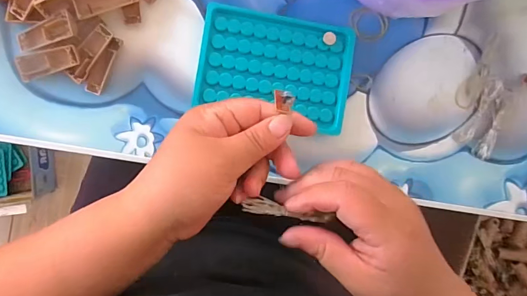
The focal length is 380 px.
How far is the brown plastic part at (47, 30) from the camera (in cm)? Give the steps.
Opposite edges: (20, 49), (75, 19)
Real span ≈ 5.1 cm
Span in the image = √((75 - 20)² + (49 - 19)²) = 63 px
Depth = focal length × real span / span in the image = 380 × 5.1 / 63 = 30.8 cm
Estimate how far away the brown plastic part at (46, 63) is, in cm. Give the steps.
Opposite edges: (16, 69), (76, 51)
Real span ≈ 5.1 cm
Span in the image = √((76 - 16)² + (69 - 51)²) = 63 px
Depth = focal length × real span / span in the image = 380 × 5.1 / 63 = 30.8 cm
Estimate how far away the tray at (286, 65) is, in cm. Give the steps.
Opposite edges: (199, 56), (349, 84)
Real span ≈ 13.3 cm
Span in the image = √((349 - 199)² + (84 - 56)²) = 153 px
Depth = focal length × real span / span in the image = 380 × 13.3 / 153 = 33.0 cm
